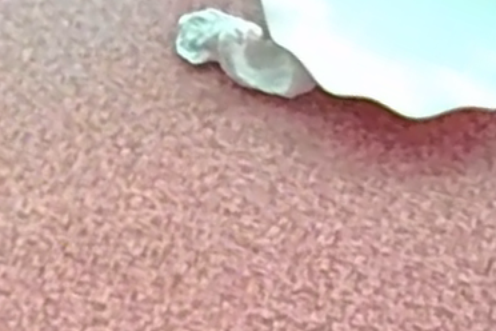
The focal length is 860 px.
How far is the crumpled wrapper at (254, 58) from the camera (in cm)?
49.1
